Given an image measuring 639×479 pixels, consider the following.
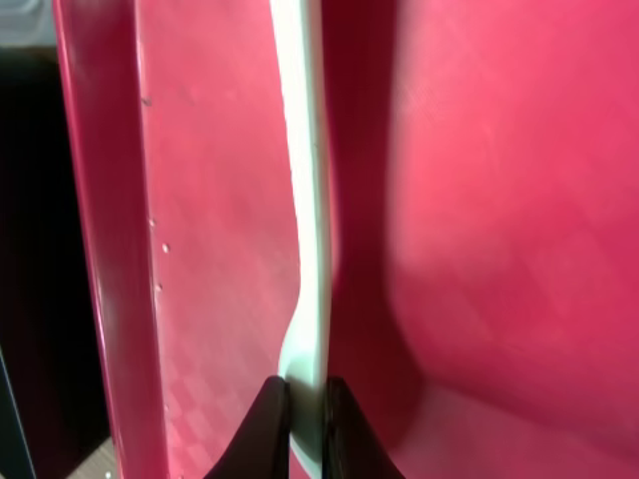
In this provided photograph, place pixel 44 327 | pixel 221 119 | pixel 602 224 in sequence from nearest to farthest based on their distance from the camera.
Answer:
pixel 602 224, pixel 221 119, pixel 44 327

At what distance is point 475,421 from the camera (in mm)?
96

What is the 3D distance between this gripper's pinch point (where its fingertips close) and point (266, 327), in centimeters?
3.3

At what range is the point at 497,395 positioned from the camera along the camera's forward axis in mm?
92

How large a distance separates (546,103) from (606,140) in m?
0.01

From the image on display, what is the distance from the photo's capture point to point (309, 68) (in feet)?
0.27

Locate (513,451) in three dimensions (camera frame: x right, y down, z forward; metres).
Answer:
(0.041, 0.045, 0.093)

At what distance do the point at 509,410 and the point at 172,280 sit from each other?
10.5 cm

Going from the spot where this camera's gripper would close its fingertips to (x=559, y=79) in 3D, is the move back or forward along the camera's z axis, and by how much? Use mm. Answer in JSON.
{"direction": "back", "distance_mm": 25}

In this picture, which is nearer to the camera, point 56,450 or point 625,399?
point 625,399

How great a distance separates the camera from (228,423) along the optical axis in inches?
5.86

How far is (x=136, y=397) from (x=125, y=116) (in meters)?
0.10

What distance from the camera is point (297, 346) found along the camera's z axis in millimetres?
92

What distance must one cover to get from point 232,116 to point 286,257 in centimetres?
3.8

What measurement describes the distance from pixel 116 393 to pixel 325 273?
0.376 ft

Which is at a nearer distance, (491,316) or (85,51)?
(491,316)

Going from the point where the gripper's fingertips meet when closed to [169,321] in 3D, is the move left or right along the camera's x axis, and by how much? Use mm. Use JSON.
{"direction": "left", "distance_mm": 50}

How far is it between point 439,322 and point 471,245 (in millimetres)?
19

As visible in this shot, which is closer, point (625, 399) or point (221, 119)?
point (625, 399)

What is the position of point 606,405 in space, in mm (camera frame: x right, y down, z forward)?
(53, 31, 80)

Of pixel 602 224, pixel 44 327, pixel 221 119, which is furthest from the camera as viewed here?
pixel 44 327

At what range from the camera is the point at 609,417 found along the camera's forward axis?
0.08m

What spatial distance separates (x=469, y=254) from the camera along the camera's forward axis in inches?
3.39

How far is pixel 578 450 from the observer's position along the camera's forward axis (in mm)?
85

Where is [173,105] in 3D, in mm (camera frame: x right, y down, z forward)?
(-41, -37, 118)

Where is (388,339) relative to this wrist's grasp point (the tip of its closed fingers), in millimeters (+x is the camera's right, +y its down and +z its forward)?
(19, -11, 7)

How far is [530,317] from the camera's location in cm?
8.3
